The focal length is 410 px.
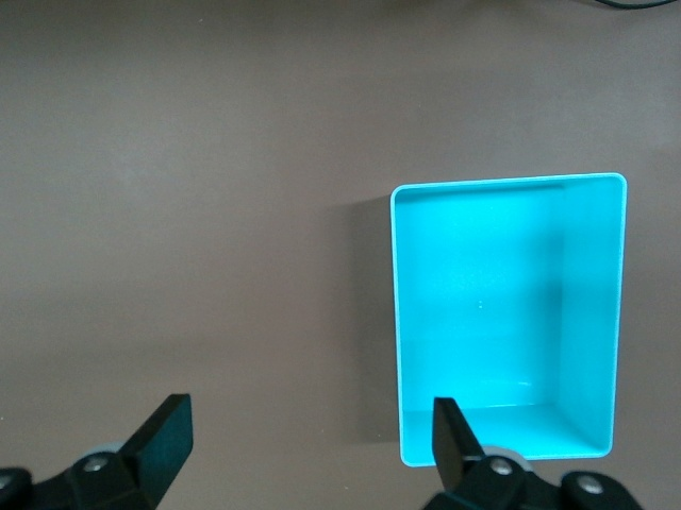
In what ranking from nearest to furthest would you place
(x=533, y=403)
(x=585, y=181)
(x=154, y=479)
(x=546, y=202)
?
(x=154, y=479)
(x=585, y=181)
(x=546, y=202)
(x=533, y=403)

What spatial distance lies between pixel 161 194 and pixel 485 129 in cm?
41.6

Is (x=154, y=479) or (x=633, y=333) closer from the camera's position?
(x=154, y=479)

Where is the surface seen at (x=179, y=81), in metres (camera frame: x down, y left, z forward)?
(-0.216, 0.201, 0.502)

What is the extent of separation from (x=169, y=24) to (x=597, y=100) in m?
0.53

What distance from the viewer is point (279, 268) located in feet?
1.76

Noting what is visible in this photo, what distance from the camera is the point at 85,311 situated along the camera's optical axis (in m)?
0.55

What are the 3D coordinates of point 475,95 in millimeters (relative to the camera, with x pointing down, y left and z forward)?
(-197, -161, 499)

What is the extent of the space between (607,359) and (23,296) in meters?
0.73

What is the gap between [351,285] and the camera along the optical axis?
21.14 inches

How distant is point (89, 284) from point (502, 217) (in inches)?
21.49

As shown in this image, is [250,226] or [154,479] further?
[250,226]

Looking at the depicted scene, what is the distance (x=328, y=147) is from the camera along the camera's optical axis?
511 millimetres

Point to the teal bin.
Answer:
(401, 319)

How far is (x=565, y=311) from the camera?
529mm

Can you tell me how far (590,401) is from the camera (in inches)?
18.98

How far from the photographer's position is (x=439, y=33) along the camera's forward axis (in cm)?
48.9

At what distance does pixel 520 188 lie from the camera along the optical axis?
1.687ft
